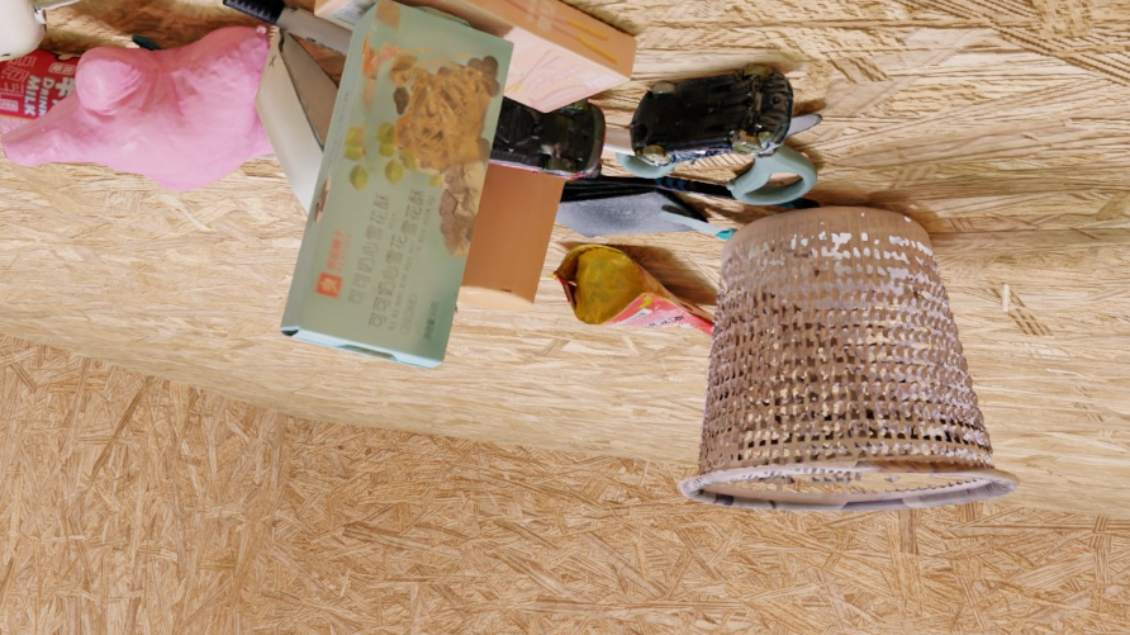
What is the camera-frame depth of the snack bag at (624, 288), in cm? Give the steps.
Edge pixels: (570, 305), (712, 317)
Real size parallel to the image plane ≈ 13.8 cm
Size in the image = √((712 − 570)² + (317 − 305)²) = 143 px
Focal length ≈ 1160 px
Depth = focal length × real size / size in the image = 1160 × 13.8 / 143 = 111.9 cm
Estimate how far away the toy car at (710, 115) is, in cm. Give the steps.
Edge pixels: (630, 124), (793, 107)
Real size parallel to the image plane ≈ 9.4 cm
Size in the image = √((793 − 630)² + (124 − 107)²) = 164 px
Depth = focal length × real size / size in the image = 1160 × 9.4 / 164 = 66.5 cm
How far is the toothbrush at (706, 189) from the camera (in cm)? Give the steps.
Edge pixels: (563, 192), (816, 201)
Real size parallel to the image plane ≈ 18.2 cm
Size in the image = √((816 − 563)² + (201 − 192)²) = 253 px
Depth = focal length × real size / size in the image = 1160 × 18.2 / 253 = 83.4 cm
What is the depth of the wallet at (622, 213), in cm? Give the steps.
Edge pixels: (557, 209), (707, 220)
Real size parallel to the image plane ≈ 11.8 cm
Size in the image = √((707 − 557)² + (220 − 209)²) = 150 px
Depth = focal length × real size / size in the image = 1160 × 11.8 / 150 = 91.3 cm
